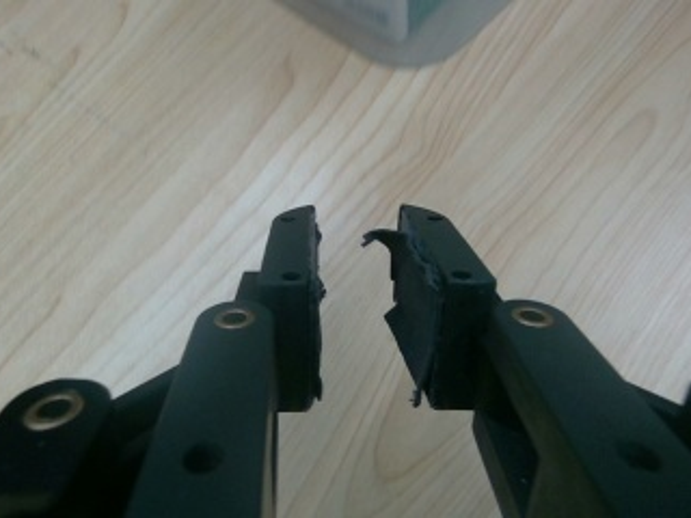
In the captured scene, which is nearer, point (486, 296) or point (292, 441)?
point (486, 296)

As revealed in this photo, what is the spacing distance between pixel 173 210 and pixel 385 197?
82 millimetres

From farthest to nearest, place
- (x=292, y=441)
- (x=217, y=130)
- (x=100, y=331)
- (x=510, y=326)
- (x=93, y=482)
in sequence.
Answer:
(x=217, y=130) > (x=100, y=331) > (x=292, y=441) > (x=510, y=326) > (x=93, y=482)

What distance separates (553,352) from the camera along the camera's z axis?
68 mm

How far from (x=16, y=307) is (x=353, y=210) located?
13.4 cm

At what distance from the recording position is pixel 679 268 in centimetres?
14.9

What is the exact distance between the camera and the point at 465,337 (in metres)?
0.082

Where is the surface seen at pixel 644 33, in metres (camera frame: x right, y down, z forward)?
(0.113, -0.086, 0.182)

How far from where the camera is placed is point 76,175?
19.1cm

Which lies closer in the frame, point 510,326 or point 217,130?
point 510,326

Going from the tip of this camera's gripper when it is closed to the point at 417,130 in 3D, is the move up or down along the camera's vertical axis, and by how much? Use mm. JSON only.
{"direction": "up", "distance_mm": 44}

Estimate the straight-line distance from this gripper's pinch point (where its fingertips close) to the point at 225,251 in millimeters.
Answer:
77

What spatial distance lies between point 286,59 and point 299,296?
15.2 cm

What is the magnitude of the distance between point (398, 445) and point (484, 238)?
2.86 inches

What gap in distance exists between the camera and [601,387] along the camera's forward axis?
2.42 inches

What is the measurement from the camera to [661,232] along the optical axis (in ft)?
0.504

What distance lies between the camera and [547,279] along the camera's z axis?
0.500 feet

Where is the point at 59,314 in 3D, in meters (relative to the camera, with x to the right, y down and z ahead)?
(-0.107, 0.021, 0.170)

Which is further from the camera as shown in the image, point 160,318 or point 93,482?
point 160,318

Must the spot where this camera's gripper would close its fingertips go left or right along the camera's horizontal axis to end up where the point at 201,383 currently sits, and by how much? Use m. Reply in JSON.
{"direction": "left", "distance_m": 0.019}

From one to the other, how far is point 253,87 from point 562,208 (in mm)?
130

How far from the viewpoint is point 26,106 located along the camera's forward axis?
0.209 metres

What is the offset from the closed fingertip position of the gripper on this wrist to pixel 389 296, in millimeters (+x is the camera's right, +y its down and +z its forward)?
(14, 17, 49)

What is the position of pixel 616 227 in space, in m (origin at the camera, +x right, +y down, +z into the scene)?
(0.088, -0.010, 0.156)

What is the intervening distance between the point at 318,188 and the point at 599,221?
96 millimetres

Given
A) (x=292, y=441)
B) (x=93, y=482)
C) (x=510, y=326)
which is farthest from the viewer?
(x=292, y=441)

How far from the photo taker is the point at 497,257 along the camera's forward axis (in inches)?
6.18
